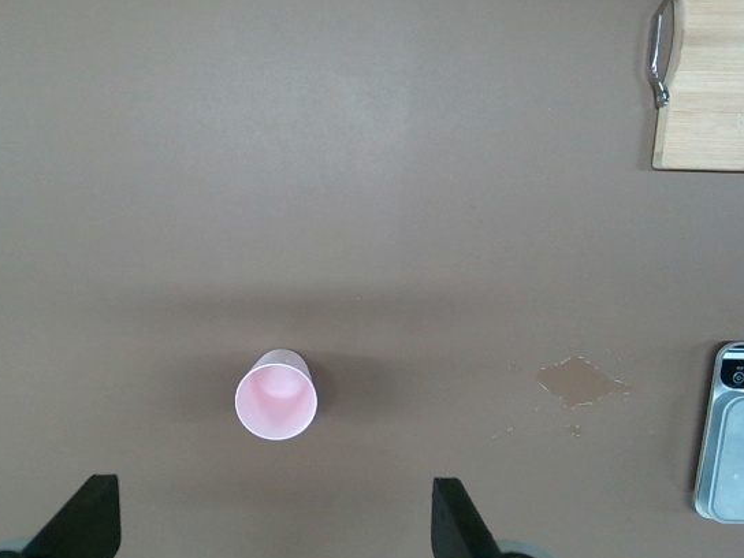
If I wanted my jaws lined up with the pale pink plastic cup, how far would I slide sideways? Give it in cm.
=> 3.0 cm left
